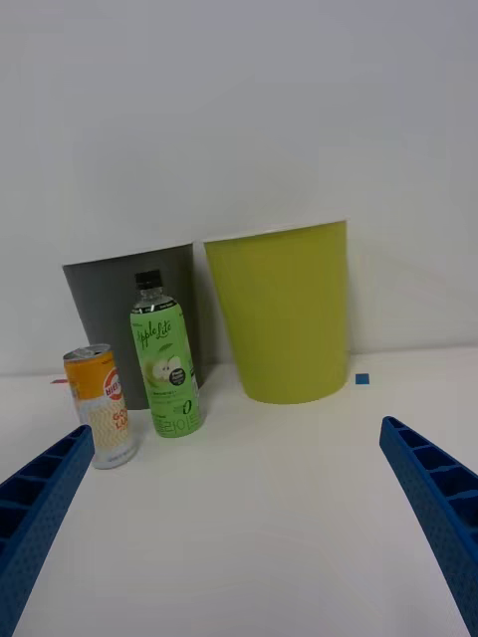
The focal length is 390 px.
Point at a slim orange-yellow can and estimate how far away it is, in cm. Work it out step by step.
Position in the image: (94, 379)
Edges: (84, 347), (117, 464)
Apparent size = √((117 - 84)² + (464 - 347)²) = 122 px
Actual size ≈ 13.7 cm
Distance = focal length · actual size / apparent size = 390 · 13.7 / 122 = 43.8 cm
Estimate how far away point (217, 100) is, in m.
0.579
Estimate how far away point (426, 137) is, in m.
0.544
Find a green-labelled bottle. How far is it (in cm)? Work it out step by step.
Position in the image: (158, 328)
Edges: (147, 272), (180, 435)
Apparent size = √((180 - 147)² + (435 - 272)²) = 166 px
Actual size ≈ 20.3 cm
Distance = focal length · actual size / apparent size = 390 · 20.3 / 166 = 47.7 cm
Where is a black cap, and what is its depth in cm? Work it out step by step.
Position in the image: (153, 277)
Edges: (135, 282), (161, 277)
Apparent size = √((161 - 135)² + (282 - 277)²) = 26 px
Actual size ≈ 3.0 cm
Distance = focal length · actual size / apparent size = 390 · 3.0 / 26 = 45.0 cm
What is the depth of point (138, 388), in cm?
56.2
